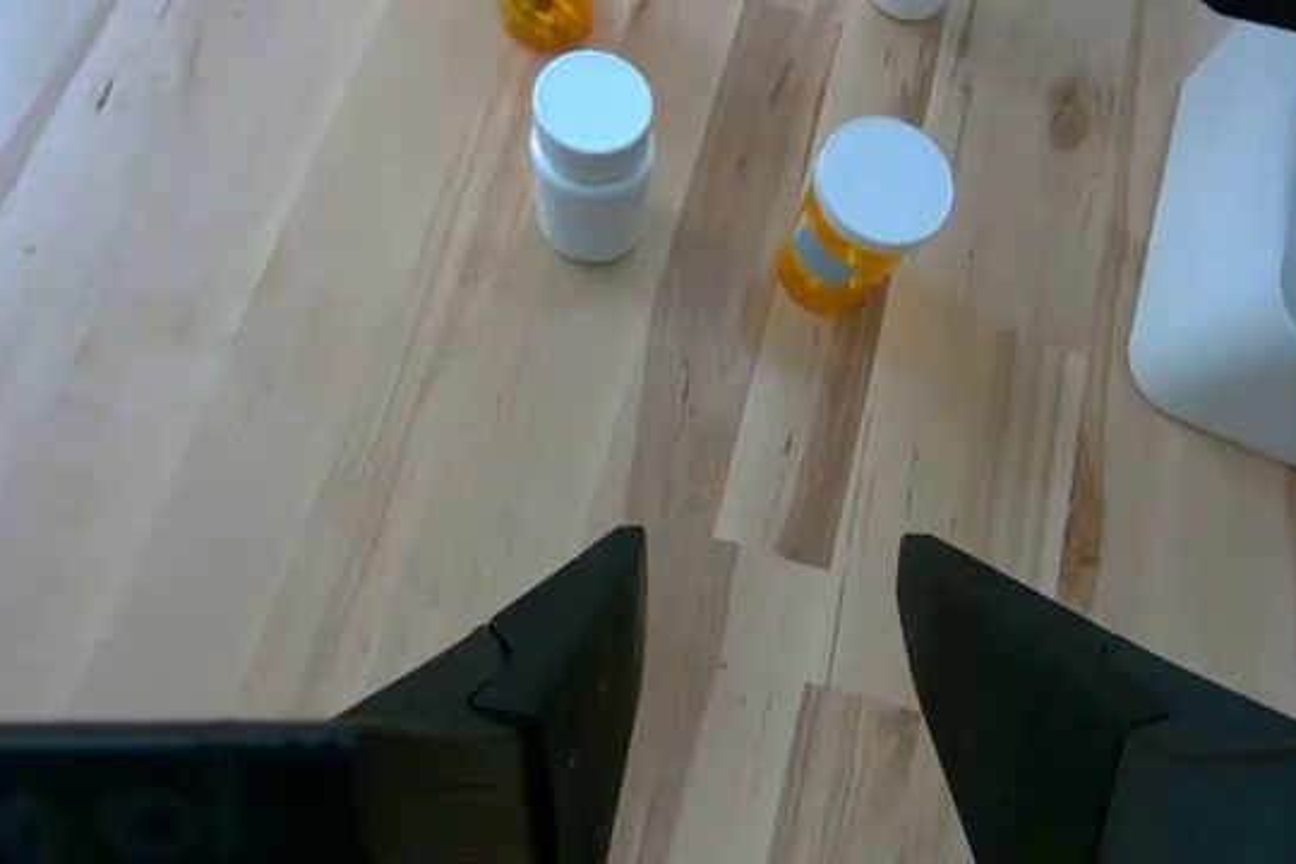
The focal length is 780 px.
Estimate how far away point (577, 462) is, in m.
0.28
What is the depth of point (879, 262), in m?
0.26
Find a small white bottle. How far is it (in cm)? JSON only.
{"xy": [594, 104], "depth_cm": 23.2}
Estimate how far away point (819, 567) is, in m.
0.28
